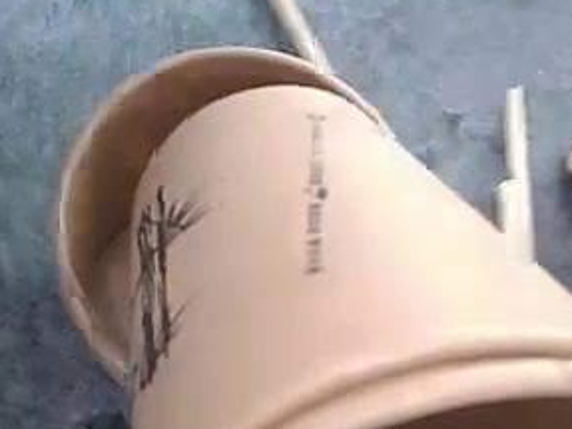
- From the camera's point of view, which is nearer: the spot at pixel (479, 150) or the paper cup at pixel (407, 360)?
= paper cup at pixel (407, 360)
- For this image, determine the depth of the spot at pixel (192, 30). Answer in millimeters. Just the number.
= 288
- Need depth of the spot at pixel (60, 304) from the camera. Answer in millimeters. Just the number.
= 255
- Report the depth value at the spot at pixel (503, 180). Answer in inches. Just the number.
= 12.9
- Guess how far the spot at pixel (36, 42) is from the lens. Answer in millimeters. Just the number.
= 266
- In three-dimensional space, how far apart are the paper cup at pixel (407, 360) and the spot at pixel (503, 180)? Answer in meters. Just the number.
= 0.244
